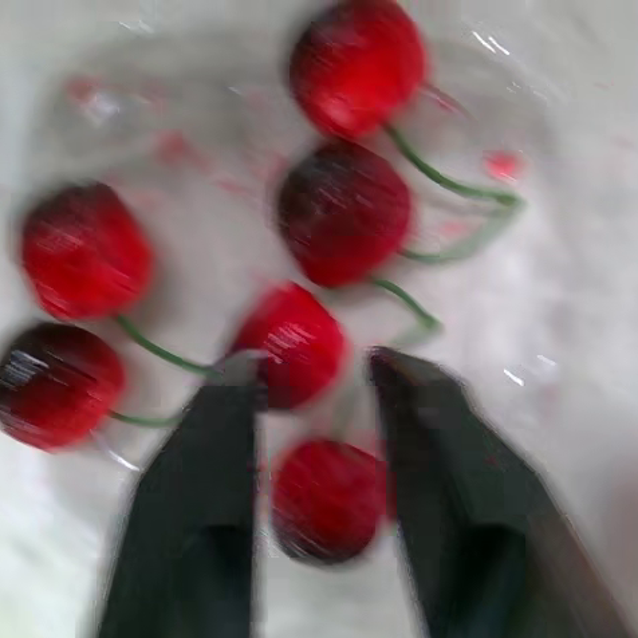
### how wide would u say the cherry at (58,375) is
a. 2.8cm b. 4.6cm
a

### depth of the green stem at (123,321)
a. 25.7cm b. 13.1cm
b

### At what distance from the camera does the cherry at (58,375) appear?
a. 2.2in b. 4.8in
b

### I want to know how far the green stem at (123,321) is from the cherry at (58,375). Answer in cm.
2.0cm.

